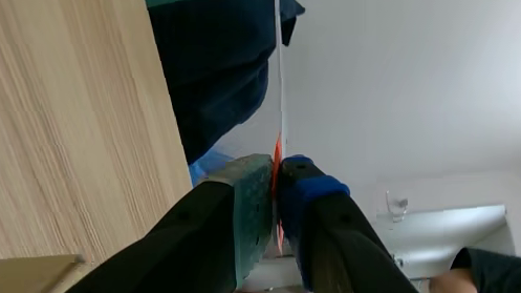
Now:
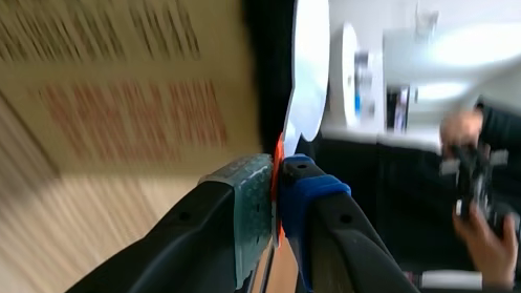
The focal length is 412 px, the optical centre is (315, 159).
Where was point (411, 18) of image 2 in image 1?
[383, 205]
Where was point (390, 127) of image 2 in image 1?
out of view
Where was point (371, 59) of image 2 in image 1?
hidden
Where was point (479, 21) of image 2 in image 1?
[447, 203]
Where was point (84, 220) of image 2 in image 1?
out of view
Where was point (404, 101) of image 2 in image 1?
hidden
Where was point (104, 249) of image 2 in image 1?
out of view
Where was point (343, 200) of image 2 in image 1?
on the gripper
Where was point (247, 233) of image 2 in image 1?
on the gripper
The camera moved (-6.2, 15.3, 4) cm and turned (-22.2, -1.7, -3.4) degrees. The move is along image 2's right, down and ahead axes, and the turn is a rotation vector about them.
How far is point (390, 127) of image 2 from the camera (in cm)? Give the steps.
In image 1: out of view, so can't triangulate
Estimated depth ~ 272.2 cm
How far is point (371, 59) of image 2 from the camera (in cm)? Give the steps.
In image 1: hidden, so can't triangulate
Estimated depth ~ 243.6 cm
